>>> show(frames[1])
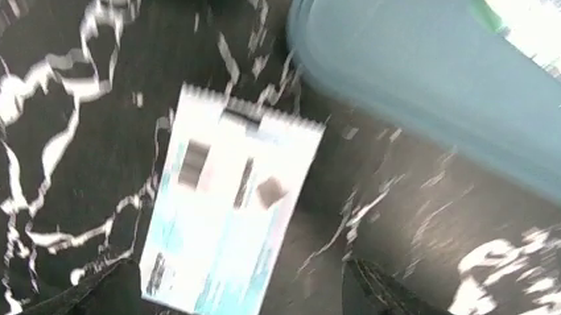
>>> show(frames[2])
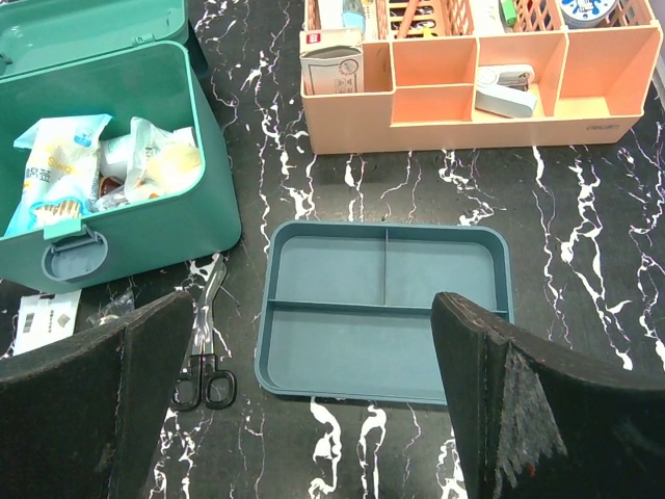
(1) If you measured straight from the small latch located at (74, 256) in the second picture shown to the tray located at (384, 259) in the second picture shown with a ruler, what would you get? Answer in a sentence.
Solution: From the small latch located at (74, 256) in the second picture shown to the tray located at (384, 259) in the second picture shown it is 0.260 m.
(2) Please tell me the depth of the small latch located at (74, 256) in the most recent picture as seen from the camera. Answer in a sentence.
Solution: The range from the camera to the small latch located at (74, 256) in the most recent picture is 0.299 m.
